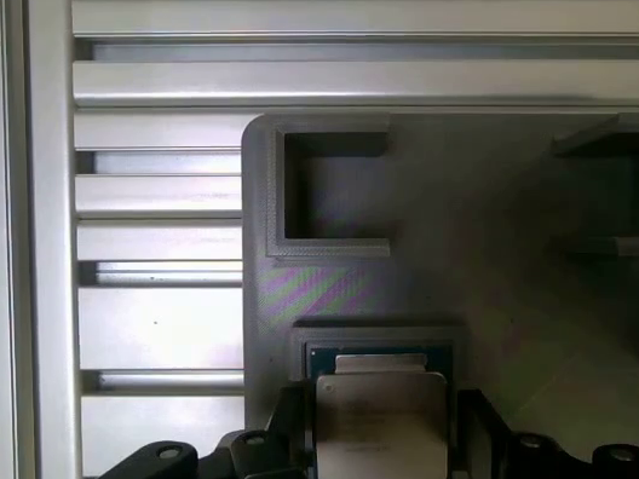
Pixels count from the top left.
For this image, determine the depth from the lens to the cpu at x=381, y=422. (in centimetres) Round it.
15
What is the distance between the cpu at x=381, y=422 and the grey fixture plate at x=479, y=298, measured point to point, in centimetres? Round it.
5
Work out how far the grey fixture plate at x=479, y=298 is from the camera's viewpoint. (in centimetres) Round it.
16
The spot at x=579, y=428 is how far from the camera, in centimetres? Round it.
16
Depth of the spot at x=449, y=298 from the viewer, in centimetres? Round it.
16
